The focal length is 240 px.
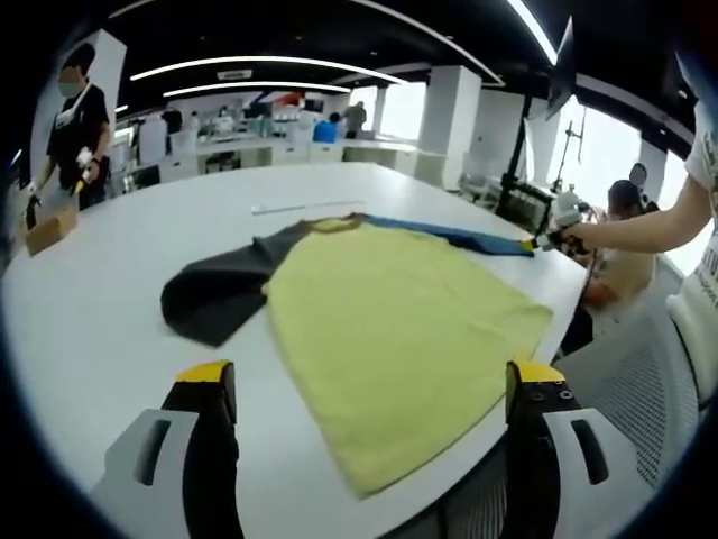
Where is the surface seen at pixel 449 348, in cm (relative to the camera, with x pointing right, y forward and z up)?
(9.0, 24.5, -9.3)

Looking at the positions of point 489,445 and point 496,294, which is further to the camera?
point 496,294

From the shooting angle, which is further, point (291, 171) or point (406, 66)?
point (406, 66)

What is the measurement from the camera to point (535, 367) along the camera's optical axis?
8.6 centimetres

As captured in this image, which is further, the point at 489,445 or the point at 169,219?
the point at 169,219

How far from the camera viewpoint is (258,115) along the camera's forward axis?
441.4 centimetres

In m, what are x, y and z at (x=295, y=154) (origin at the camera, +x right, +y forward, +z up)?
(-0.743, 2.155, 1.124)

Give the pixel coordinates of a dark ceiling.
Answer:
(336, 45)

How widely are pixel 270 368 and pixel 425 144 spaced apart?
15.146ft

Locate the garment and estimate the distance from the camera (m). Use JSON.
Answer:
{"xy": [393, 327], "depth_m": 0.265}

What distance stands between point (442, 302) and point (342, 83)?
723.8 centimetres

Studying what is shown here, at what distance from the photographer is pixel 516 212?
1.903 metres

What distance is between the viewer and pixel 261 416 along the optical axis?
15.4cm

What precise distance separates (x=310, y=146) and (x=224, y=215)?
2.065 m

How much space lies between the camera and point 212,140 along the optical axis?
3.530 meters

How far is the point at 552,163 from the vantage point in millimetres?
3028

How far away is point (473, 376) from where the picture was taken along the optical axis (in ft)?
0.699

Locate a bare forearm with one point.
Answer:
(640,229)

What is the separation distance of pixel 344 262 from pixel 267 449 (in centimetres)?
28.0

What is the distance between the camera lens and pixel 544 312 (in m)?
0.310
